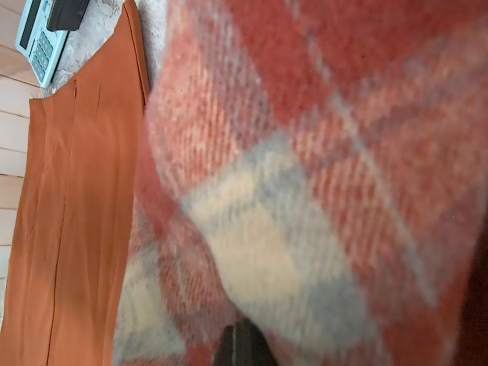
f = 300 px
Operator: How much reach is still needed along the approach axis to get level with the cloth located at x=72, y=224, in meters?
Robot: 0.232 metres
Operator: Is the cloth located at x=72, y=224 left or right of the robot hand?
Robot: Left
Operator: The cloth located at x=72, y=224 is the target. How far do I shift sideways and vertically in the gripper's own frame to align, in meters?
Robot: 0.212 metres left, then 0.125 metres down
